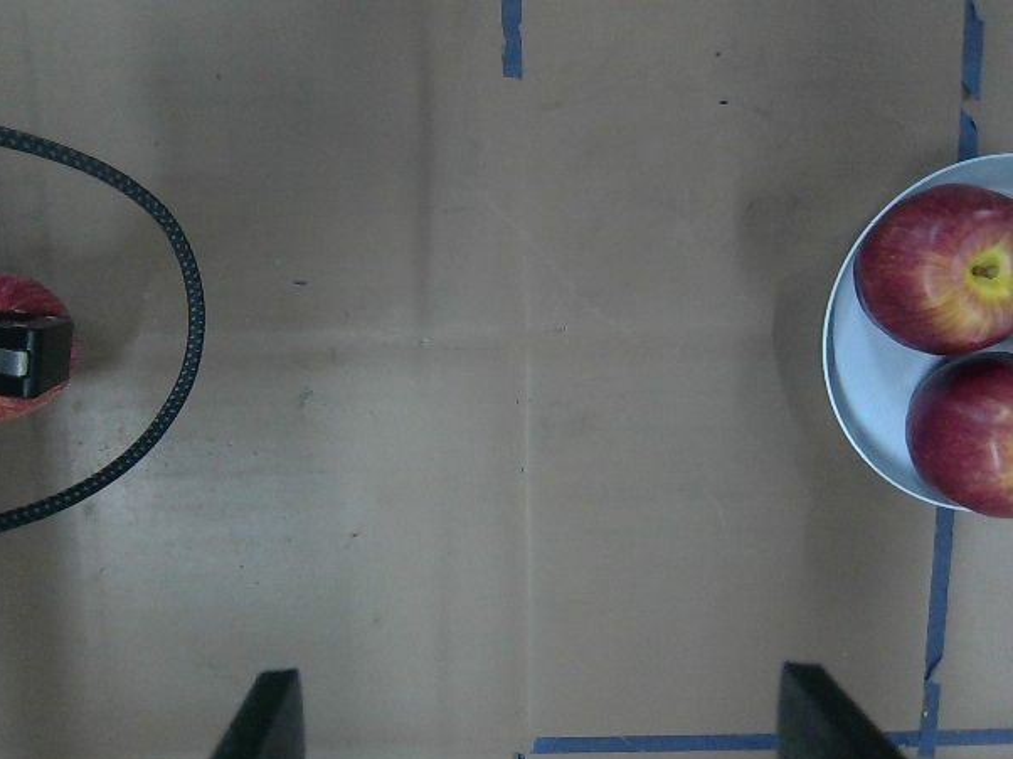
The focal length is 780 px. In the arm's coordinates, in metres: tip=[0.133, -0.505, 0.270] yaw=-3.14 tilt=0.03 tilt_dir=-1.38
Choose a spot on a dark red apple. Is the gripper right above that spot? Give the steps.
Dark red apple: at (936, 256)
Going straight down, the gripper lands at: (506, 473)
Error right in the picture ≈ 0.189 m
Error up in the picture ≈ 0.105 m
Picture right, in the arm's axes = (cos(yaw), sin(yaw)) = (cos(-3.14), sin(-3.14)) = (-1.000, -0.002)
Picture up, in the arm's axes = (-sin(yaw), cos(yaw)) = (0.002, -1.000)
Move = error right × picture right + error up × picture up = 0.189 × (-1.000, -0.002) + 0.105 × (0.002, -1.000) = (-0.189, -0.105) m
Target = tip + move = (0.133, -0.505) + (-0.189, -0.105) = (-0.056, -0.610) m
Length of the move = √((-0.189)² + (-0.105)²) = 0.216 m
Lined up (within 0.02 m)? 0.216 ≥ 0.02, so no
